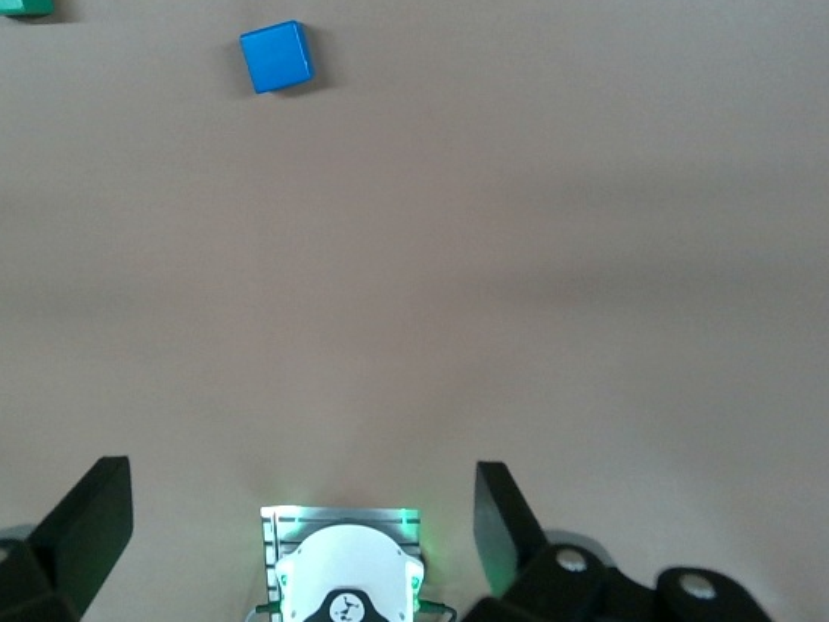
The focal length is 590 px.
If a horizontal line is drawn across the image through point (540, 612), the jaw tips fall above it.
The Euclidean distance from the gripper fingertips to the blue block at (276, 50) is 404 mm.
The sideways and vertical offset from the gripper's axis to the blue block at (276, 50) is 47 mm to the left and 197 mm up.
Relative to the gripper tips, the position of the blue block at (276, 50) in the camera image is higher.
